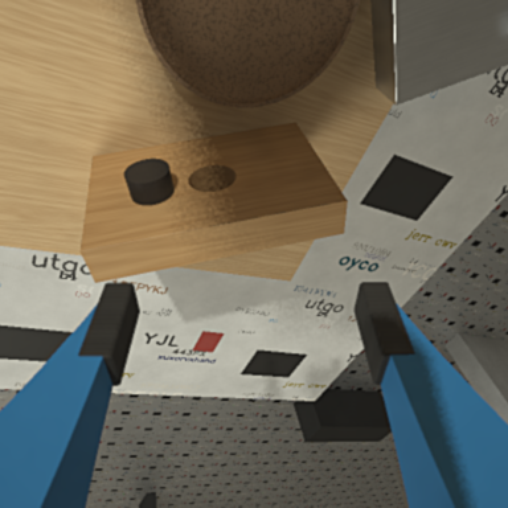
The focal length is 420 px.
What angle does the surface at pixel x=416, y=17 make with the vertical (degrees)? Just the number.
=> 90
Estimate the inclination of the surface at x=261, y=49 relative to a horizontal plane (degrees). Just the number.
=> 0
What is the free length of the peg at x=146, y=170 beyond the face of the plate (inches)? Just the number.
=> 0.7
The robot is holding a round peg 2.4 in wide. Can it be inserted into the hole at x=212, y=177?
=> no
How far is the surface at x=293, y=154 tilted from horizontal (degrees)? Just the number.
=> 90
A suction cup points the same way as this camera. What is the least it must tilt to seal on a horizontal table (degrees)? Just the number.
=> 44
